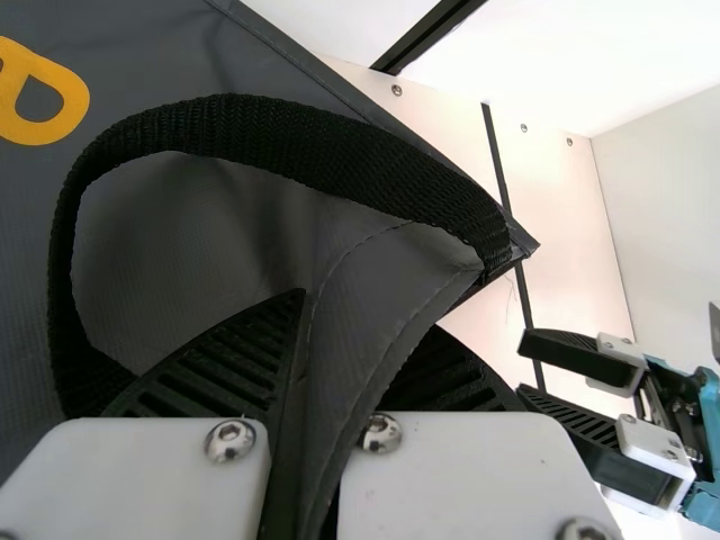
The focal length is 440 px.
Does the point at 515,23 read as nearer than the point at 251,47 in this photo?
No

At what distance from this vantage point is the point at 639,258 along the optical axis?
0.722 m

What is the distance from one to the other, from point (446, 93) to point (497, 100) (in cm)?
9.4

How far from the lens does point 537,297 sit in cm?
58.3

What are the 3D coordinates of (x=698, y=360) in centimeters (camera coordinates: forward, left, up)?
(65.9, -51.3, -14.8)

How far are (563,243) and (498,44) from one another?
31.4 cm

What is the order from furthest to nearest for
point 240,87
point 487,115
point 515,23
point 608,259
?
point 608,259 → point 487,115 → point 515,23 → point 240,87

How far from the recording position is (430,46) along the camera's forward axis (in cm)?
46.3

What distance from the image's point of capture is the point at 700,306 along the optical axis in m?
0.653

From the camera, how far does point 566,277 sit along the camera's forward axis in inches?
25.12

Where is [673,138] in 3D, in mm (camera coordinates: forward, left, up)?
(672, -485, 192)

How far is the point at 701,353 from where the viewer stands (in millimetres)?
656

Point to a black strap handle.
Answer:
(270, 131)

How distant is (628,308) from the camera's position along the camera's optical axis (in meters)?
0.739

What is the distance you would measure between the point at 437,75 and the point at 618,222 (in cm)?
44.6

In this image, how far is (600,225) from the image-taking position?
0.739 m

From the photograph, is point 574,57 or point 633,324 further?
point 633,324

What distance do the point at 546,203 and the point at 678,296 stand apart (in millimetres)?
264
